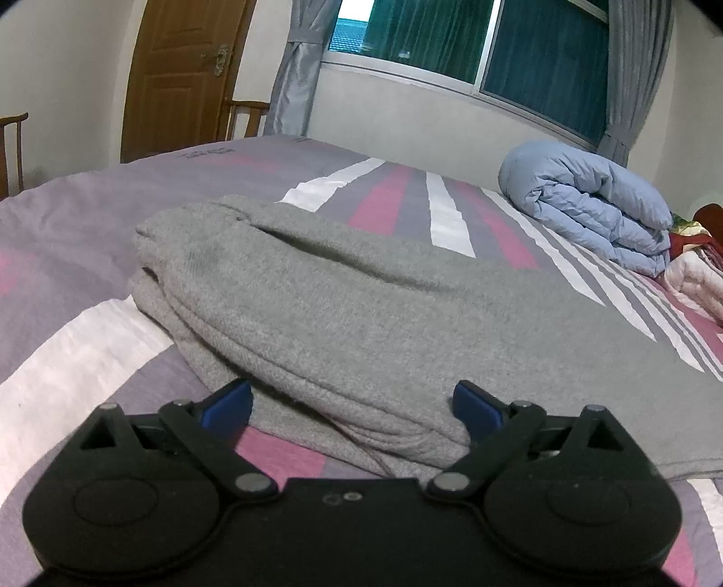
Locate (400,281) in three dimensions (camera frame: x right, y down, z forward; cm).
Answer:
(3.1, -1.8, 21.7)

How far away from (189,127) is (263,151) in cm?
124.2

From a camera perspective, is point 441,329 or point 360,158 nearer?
point 441,329

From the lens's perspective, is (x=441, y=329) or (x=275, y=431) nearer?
(x=275, y=431)

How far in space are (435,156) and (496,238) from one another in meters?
1.242

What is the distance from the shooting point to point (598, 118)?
4.165 ft

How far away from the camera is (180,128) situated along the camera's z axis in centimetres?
153.0

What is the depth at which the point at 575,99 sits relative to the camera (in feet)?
4.123

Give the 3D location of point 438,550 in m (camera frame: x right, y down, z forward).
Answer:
(0.014, 0.039, 0.042)

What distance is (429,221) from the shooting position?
463mm

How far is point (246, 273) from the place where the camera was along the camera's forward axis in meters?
0.174

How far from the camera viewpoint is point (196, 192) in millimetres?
369

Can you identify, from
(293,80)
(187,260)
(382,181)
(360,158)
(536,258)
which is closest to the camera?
(187,260)

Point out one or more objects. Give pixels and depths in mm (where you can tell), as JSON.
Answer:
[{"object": "striped bedspread", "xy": [68, 352], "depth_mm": 125}, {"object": "rolled light-blue duvet", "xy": [592, 202], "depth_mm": 705}, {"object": "wooden door", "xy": [180, 73], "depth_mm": 1361}, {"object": "grey pants", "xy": [343, 316], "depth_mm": 176}, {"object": "window", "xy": [475, 40]}]

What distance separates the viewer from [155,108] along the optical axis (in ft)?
4.825

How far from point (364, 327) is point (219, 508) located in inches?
5.17

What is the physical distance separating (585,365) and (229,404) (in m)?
0.229

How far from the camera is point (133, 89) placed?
1.408 meters
